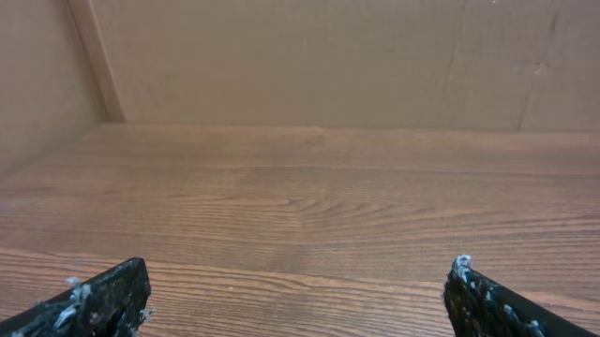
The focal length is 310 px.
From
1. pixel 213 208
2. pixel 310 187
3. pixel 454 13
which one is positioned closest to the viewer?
pixel 213 208

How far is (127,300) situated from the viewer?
0.278ft

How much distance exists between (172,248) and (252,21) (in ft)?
1.362

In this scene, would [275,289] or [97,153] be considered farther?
[97,153]

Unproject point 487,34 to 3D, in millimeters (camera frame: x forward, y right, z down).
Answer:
(505, 313, -226)

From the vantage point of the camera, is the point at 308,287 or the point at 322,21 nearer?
the point at 308,287

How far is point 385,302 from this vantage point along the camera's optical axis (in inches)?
10.68

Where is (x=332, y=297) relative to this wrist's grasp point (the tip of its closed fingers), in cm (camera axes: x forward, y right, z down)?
(18.3, 3.0, 8.4)

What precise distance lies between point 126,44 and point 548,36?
30.05 inches

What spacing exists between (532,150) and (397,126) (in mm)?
226

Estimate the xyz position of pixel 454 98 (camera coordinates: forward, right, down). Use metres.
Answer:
(0.563, 0.285, -0.131)

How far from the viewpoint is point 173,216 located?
15.24 inches

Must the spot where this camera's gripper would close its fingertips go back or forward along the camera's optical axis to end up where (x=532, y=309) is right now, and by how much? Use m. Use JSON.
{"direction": "back", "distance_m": 0.030}

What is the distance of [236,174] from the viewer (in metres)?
0.471

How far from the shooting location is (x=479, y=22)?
50.0 cm

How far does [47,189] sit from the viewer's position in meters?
0.454

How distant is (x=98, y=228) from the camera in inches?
14.68

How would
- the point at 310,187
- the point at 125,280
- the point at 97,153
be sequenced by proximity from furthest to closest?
the point at 97,153, the point at 310,187, the point at 125,280

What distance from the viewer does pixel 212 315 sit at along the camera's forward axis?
26.6 cm

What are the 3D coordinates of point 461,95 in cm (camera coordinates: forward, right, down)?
(56.0, 29.7, -13.5)

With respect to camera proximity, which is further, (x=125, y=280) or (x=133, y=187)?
(x=133, y=187)

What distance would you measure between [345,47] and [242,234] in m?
0.382

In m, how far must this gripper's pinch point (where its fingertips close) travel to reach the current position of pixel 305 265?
0.226

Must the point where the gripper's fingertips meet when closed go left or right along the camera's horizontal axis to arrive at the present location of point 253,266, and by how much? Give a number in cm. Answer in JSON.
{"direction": "left", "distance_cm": 4.8}

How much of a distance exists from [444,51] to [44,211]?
0.663 meters

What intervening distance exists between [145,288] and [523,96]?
25.97 inches

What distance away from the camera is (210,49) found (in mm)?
581
